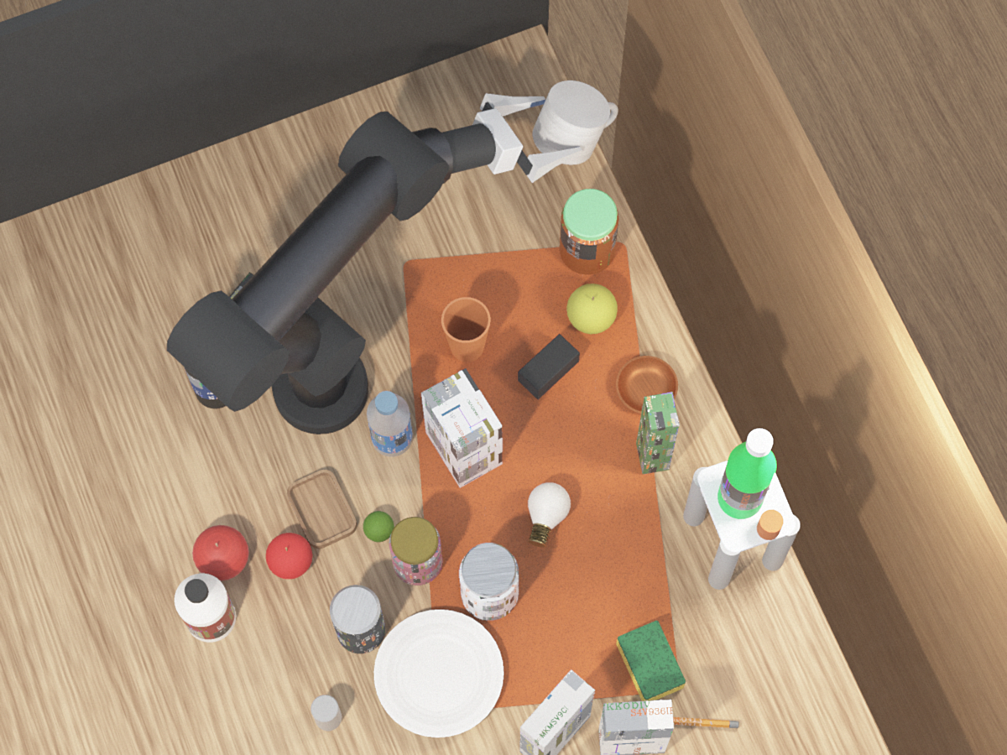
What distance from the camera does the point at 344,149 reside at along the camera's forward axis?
286.4cm

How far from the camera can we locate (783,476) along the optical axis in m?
3.49

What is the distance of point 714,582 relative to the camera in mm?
2893

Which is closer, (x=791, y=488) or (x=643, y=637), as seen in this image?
(x=643, y=637)

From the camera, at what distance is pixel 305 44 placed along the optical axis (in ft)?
9.81

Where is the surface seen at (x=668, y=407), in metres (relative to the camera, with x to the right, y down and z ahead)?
(0.215, 0.039, 2.798)

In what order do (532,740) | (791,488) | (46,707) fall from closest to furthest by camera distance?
(532,740)
(46,707)
(791,488)

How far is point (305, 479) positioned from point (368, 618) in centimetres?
26.5

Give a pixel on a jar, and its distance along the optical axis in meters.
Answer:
(588, 231), 2.953 meters

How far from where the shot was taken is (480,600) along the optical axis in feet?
9.18

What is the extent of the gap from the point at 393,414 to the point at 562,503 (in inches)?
10.25

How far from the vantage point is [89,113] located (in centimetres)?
292.9

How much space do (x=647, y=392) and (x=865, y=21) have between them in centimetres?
150.3

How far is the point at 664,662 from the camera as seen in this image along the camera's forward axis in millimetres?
2843

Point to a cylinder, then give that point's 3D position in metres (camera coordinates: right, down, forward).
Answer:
(769, 524), at (0.338, 0.187, 2.726)

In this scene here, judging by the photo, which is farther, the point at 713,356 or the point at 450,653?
the point at 713,356

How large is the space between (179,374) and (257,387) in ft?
1.40

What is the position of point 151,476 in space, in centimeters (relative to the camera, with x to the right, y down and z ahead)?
(-48.8, 13.7, 297.4)

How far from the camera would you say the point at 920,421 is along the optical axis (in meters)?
2.70
